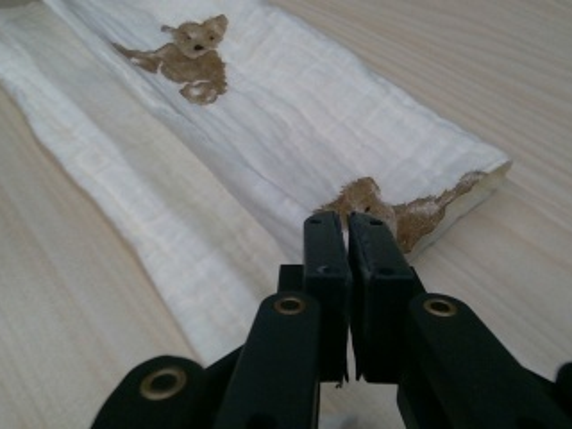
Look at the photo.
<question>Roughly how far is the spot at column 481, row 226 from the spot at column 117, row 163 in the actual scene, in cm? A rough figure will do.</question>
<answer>It comes to 18 cm.</answer>
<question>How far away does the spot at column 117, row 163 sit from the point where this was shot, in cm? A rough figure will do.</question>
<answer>20 cm or so.</answer>
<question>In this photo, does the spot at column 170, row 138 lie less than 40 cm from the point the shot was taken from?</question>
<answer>yep</answer>
